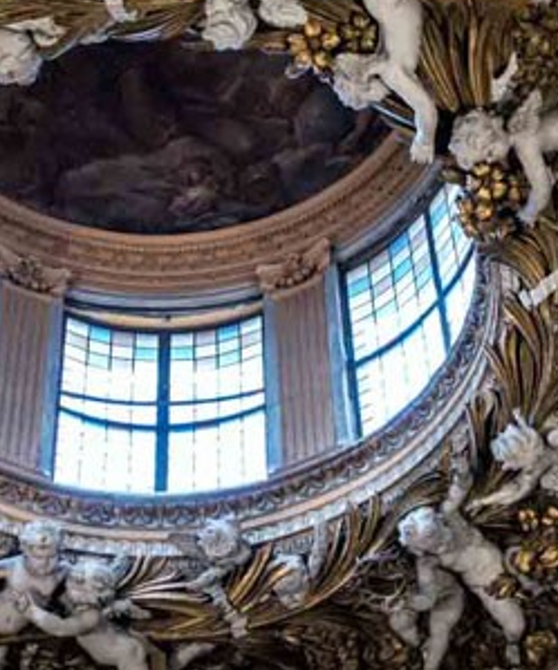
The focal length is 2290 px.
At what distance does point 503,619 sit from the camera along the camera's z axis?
1454cm

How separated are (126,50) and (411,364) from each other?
437cm

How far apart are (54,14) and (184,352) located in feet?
19.3

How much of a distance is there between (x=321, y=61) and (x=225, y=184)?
643 centimetres

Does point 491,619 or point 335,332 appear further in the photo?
point 335,332

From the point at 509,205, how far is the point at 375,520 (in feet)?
7.78

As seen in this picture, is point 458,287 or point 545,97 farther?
point 458,287

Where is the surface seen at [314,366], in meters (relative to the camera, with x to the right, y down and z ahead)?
(0.27, 0.24, 17.43)

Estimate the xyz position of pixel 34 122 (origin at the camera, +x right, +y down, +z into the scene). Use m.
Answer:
(-2.07, -1.81, 19.46)

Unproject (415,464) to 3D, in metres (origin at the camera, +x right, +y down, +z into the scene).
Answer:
(0.89, 0.85, 15.01)

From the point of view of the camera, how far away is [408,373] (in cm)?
1669

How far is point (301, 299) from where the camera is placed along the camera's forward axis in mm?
18321

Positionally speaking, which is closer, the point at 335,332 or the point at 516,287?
the point at 516,287

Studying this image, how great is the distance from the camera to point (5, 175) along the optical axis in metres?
19.2

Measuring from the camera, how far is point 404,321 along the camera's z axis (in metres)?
17.2

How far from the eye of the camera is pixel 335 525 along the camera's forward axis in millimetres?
14867

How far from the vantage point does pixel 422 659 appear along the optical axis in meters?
14.7

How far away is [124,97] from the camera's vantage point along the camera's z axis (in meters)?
19.6

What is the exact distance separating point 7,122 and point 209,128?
172 cm

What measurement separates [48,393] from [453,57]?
5494mm

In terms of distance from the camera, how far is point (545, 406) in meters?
14.1
